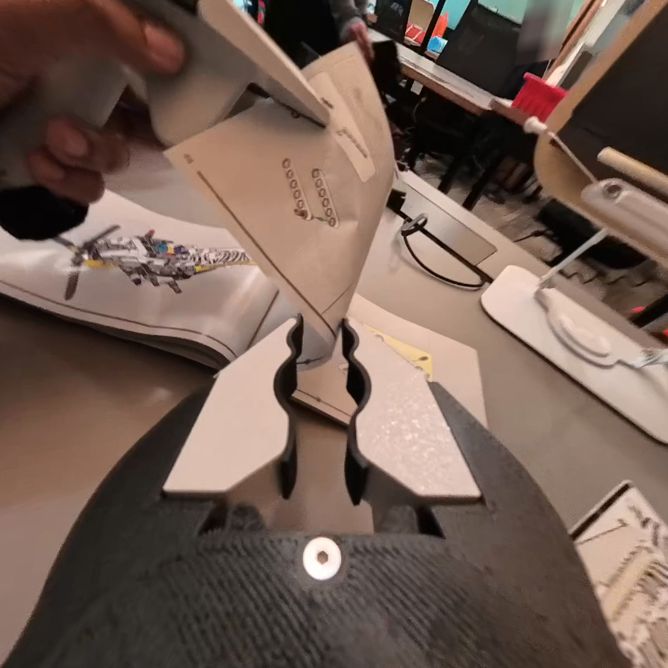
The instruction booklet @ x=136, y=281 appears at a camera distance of 19.1 centimeters.
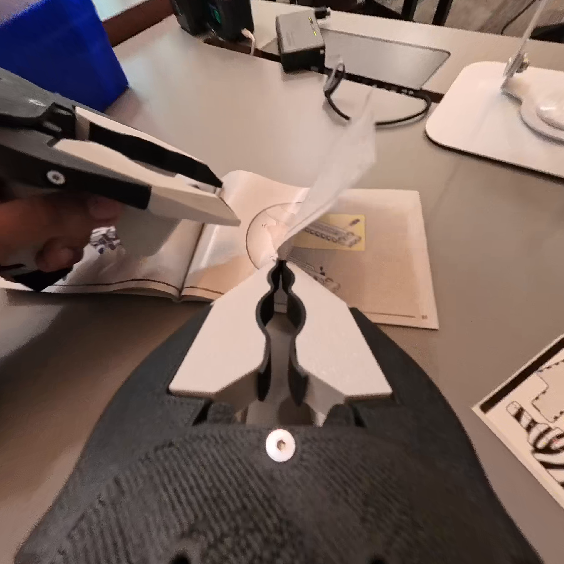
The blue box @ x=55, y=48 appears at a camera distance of 26.5 centimeters.
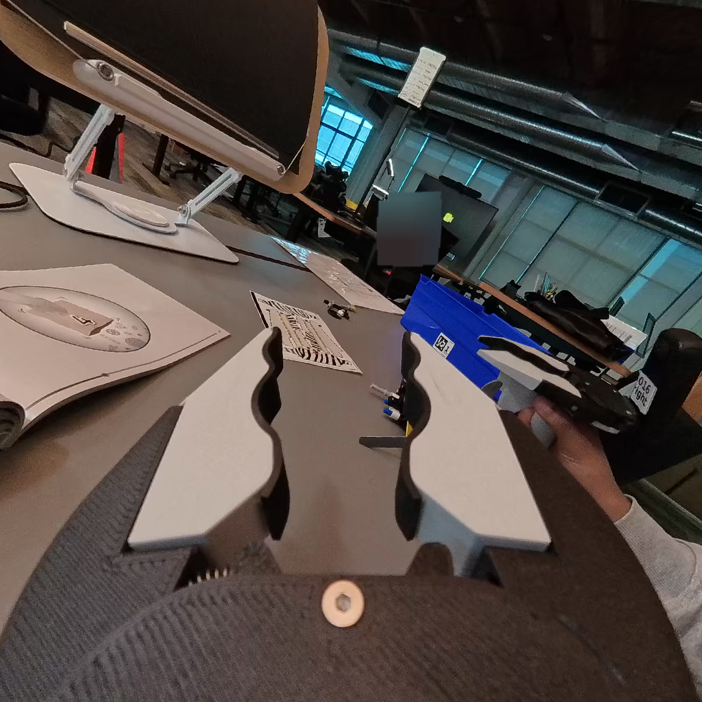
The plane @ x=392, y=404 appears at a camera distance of 34.6 centimeters.
